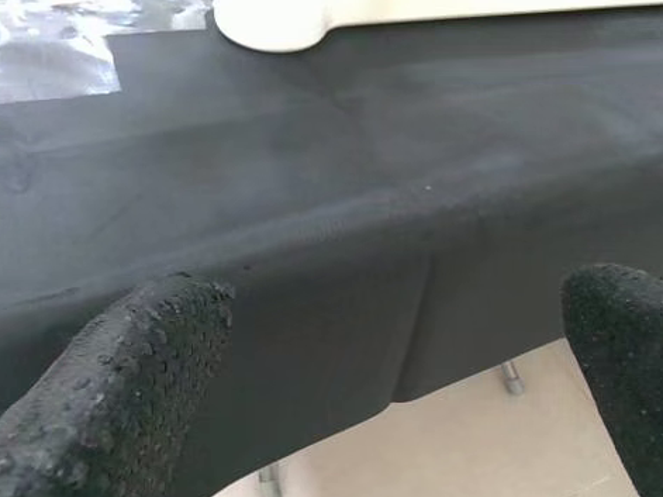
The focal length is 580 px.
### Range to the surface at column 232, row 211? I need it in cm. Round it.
~18 centimetres

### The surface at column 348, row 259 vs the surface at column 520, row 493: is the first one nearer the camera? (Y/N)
Y

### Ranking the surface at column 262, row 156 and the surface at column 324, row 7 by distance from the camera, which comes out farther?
the surface at column 324, row 7

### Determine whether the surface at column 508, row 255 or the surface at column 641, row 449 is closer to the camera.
the surface at column 641, row 449

